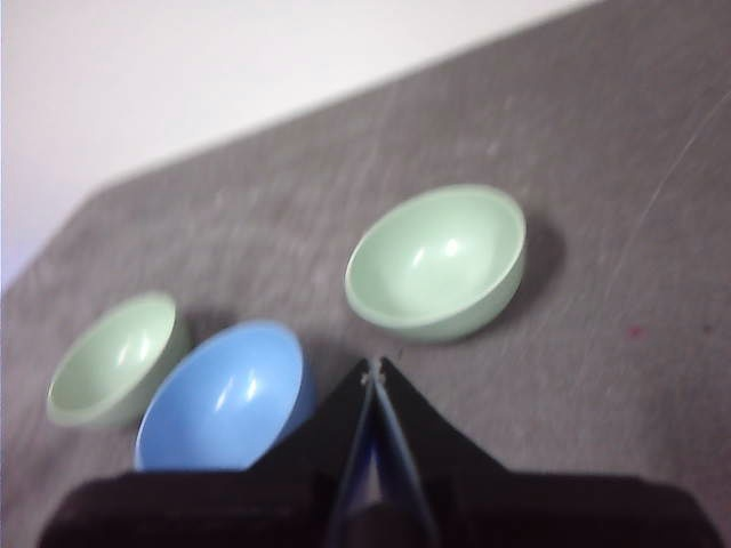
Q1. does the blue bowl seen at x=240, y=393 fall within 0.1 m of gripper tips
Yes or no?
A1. No.

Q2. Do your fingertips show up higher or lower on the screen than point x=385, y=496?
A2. Higher.

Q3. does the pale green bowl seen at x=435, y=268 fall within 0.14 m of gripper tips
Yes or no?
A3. No.

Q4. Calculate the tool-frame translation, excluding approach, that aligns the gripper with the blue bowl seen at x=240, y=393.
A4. 0.110 m to the left and 0.175 m down.

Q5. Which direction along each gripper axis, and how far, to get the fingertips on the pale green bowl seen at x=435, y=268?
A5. 0.050 m to the right, 0.074 m down and 0.271 m forward.

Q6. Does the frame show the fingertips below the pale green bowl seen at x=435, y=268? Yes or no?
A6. Yes.

